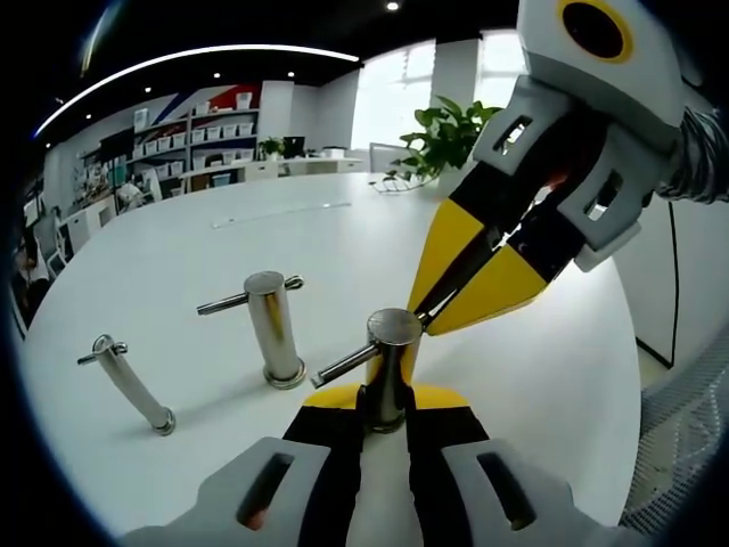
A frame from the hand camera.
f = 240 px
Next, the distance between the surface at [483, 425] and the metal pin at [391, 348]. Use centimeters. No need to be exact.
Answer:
Best guess: 9 centimeters.
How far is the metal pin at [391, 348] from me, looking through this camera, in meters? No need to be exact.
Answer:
I'd estimate 0.08 meters.
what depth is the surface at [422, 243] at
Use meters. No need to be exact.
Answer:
Depth: 0.34 meters.
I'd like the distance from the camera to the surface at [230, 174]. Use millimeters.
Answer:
It's roughly 3549 millimeters from the lens.
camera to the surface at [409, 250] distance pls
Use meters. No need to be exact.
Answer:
Depth: 0.31 meters.
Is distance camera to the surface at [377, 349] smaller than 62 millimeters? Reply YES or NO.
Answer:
NO
